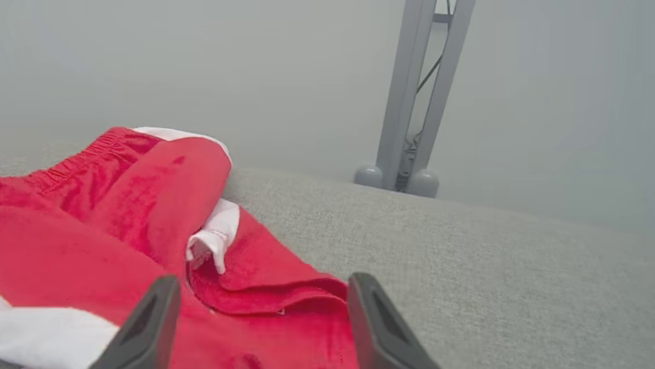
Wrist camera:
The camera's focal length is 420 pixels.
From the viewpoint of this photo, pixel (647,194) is 58 cm away.
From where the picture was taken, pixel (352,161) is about 63 cm away.
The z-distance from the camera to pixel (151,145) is 29 cm.
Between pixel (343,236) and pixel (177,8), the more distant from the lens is pixel (177,8).
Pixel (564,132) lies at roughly 56 cm from the camera.
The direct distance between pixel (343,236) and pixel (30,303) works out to 18 cm.
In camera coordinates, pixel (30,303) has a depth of 14 cm.
